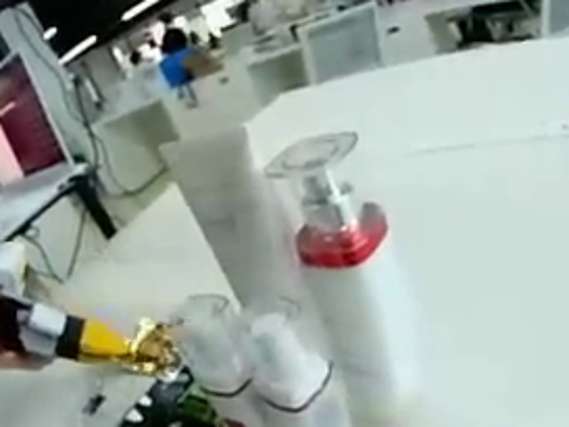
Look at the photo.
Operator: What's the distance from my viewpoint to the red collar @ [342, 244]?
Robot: About 190 mm.
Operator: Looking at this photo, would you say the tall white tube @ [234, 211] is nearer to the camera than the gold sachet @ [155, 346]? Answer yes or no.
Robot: Yes
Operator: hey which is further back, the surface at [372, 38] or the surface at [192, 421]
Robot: The surface at [372, 38] is the more distant one.
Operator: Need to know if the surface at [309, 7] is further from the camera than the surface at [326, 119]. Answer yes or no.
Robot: Yes
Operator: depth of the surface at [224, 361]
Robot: Looks like 190 mm.
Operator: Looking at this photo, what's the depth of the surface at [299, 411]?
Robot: The surface at [299, 411] sits about 175 mm away.
